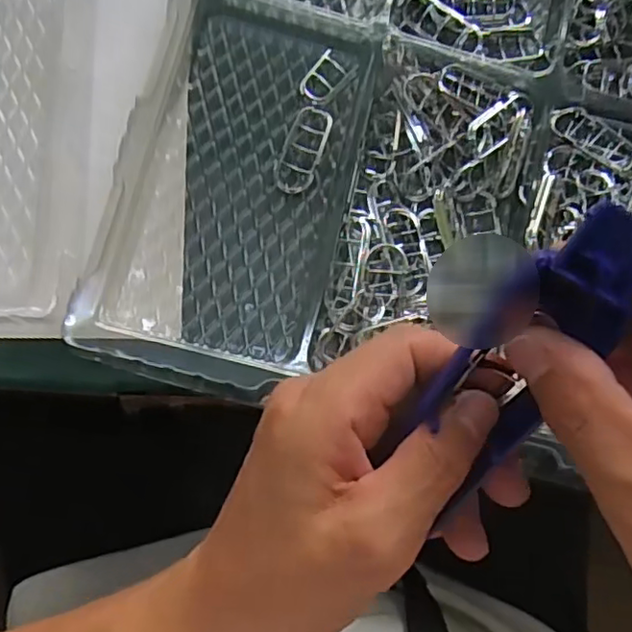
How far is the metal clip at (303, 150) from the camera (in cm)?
35.0
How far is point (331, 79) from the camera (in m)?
0.355
